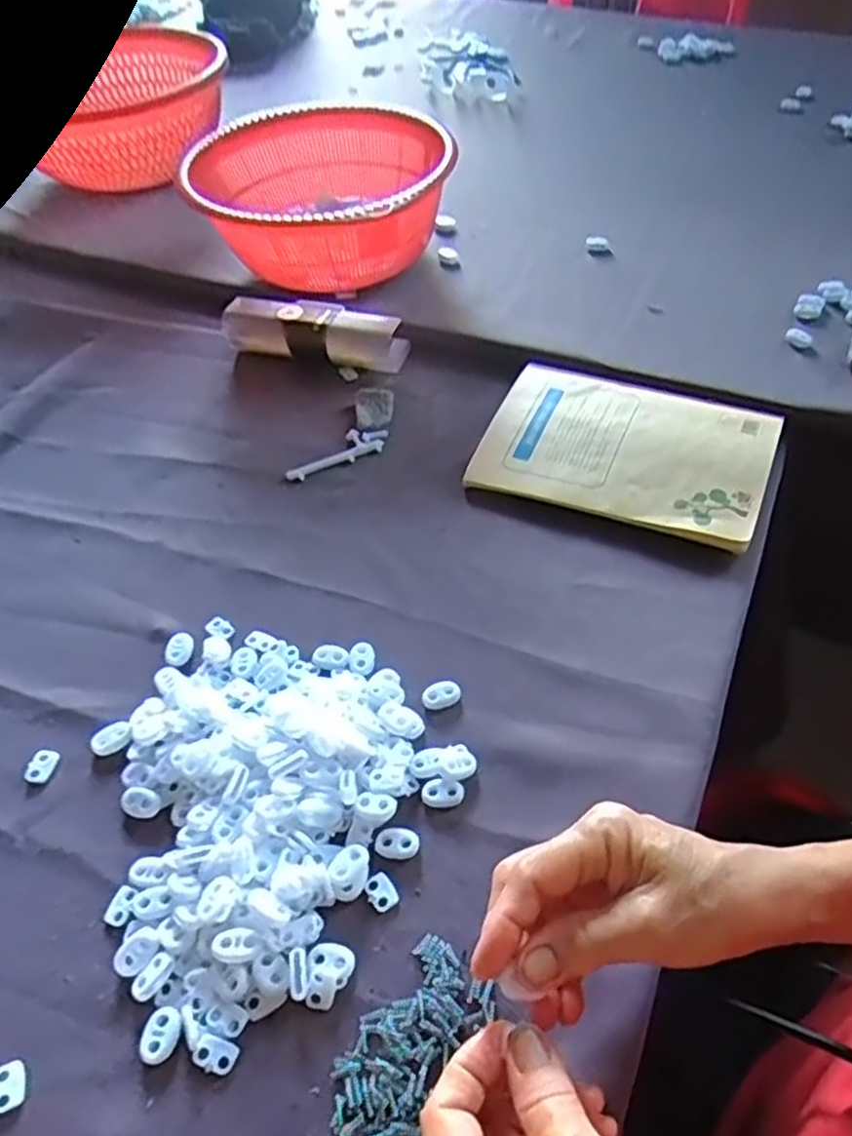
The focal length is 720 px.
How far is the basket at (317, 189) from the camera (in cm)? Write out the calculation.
Opposite edges: (176, 177), (450, 175)
Real span ≈ 25.4 cm
Span in the image = √((450 - 176)² + (177 - 175)²) = 274 px
Depth = focal length × real span / span in the image = 720 × 25.4 / 274 = 66.7 cm
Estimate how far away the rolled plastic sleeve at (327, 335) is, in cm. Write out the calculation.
Opposite edges: (221, 317), (409, 346)
Real span ≈ 16.2 cm
Span in the image = √((409 - 221)² + (346 - 317)²) = 190 px
Depth = focal length × real span / span in the image = 720 × 16.2 / 190 = 61.4 cm
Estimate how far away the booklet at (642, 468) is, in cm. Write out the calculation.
Opposite edges: (491, 419), (765, 486)
Real span ≈ 20.7 cm
Span in the image = √((765 - 491)² + (486 - 419)²) = 282 px
Depth = focal length × real span / span in the image = 720 × 20.7 / 282 = 52.9 cm
